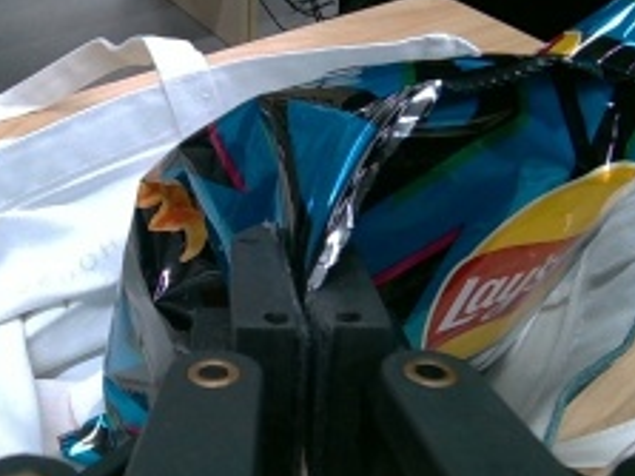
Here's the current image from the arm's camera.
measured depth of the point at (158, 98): 29.2 centimetres.
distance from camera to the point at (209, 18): 175.4 centimetres.
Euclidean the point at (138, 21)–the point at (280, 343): 191.7 centimetres.
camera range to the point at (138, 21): 179.7 centimetres.
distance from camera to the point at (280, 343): 8.0 centimetres.
